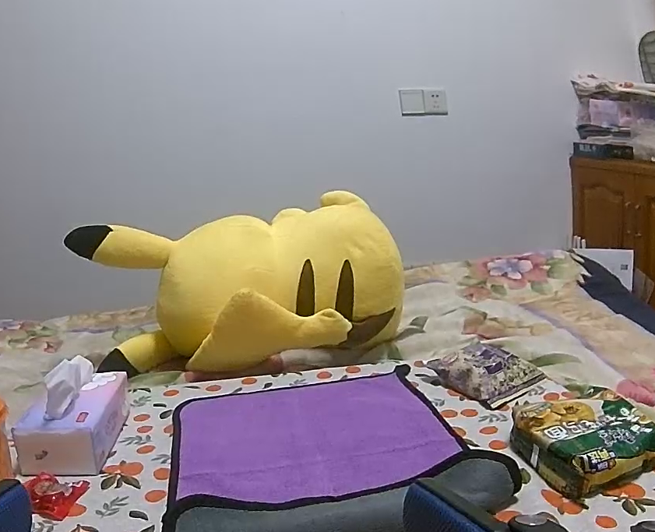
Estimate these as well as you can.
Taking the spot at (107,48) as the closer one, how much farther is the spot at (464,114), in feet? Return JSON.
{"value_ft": 0.9}
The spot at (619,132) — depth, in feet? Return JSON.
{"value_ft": 6.0}
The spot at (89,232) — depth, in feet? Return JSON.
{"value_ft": 2.7}
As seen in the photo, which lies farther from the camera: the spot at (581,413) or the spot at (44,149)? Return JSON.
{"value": "spot at (44,149)"}
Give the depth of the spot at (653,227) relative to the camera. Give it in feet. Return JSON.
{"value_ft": 5.4}
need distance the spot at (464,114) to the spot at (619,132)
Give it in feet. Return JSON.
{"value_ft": 1.9}
